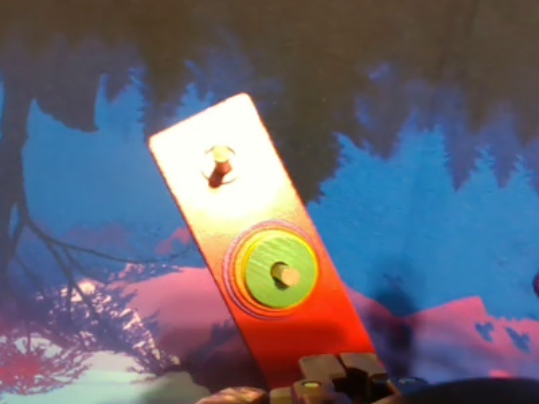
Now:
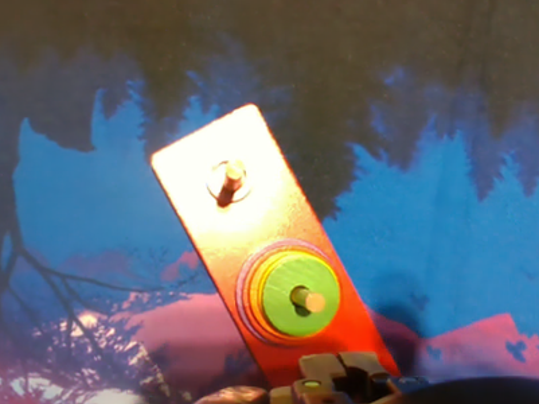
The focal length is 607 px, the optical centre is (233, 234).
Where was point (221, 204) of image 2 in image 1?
[212, 184]
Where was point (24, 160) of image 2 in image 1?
[33, 138]
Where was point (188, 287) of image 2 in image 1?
[180, 260]
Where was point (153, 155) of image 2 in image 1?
[152, 137]
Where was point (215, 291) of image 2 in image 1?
[205, 265]
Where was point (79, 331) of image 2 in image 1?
[79, 297]
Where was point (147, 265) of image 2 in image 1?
[142, 239]
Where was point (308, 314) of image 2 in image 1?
[286, 287]
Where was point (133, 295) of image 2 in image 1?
[129, 266]
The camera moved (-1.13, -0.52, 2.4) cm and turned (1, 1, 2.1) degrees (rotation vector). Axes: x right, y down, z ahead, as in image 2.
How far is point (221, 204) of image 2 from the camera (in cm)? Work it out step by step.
Same point in image 1: (212, 184)
Lens distortion: small
With the camera's turn undone = (212, 184) rotated by (-1, -1, -2.1) degrees = (200, 196)
Parallax in x = 200 - 221 = -21 px
Pixels from centre = 200 - 233 = -33 px
Depth = (focal length * move right - pixels from centre * move ahead) / parallax = (607 * (-1.13) - (-33) * 2.4) / (-21) = (-685.91 - (-79.2)) / (-21) = -606.71 / (-21) = 28.9 cm
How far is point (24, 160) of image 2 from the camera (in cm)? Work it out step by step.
Same point in image 1: (33, 138)
Lens distortion: small
With the camera's turn undone = (33, 138) rotated by (-1, -1, -2.1) degrees = (18, 156)
Parallax in x = 18 - 24 = -6 px, too small to triangulate
Estimated depth ≈ 29.9 cm
